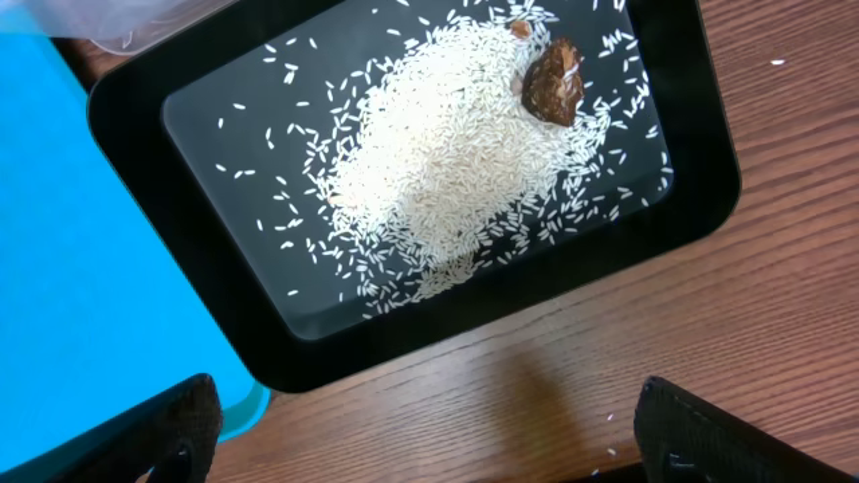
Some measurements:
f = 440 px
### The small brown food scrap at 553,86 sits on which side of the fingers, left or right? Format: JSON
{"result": "right"}

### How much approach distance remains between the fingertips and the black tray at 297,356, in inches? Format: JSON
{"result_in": 5.6}

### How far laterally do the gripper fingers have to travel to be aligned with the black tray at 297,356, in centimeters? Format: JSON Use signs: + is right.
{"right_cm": -8.1}

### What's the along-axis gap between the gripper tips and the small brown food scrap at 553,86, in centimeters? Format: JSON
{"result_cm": 14.4}

